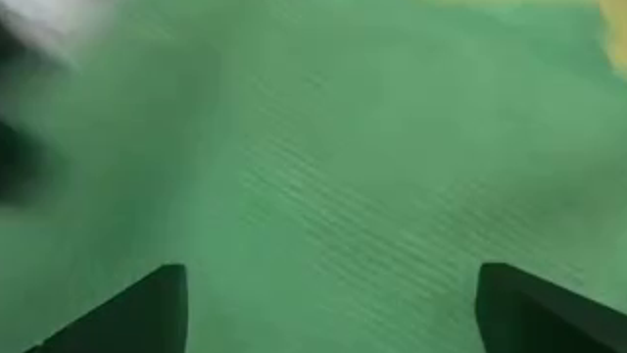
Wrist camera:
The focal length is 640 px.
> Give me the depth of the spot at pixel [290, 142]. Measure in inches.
It's about 6.6 inches away.
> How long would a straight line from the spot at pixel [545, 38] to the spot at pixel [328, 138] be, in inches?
Roughly 2.4 inches.
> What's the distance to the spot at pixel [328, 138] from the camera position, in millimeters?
166 millimeters from the camera.
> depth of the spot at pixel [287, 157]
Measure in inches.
6.5 inches, roughly.
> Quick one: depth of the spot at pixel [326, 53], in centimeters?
Close to 16.9 centimeters.
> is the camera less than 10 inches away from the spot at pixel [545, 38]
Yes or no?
yes
